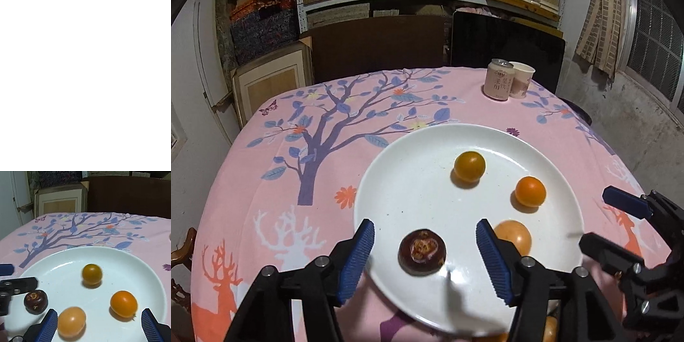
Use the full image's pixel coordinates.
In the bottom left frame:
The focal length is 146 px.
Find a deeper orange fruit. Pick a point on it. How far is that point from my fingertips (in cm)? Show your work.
Where the fingertips would meet: pixel (101, 313), depth ≈ 12.9 cm
Deeper orange fruit: pixel (124, 303), depth ≈ 19.4 cm
Ahead = object depth − fingertip depth = 19.4 − 12.9 = 6.5 cm
Right of the fingertips ≈ 3.2 cm
Down from the fingertips ≈ 0.4 cm
Distance = √(ahead² + right² + down²) = √(6.5² + 3.2² + 0.4²) = 7.3 cm
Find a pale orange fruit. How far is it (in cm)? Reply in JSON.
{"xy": [71, 321], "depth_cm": 17.6}
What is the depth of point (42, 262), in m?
0.28
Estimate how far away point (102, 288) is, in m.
0.26
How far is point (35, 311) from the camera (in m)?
0.21
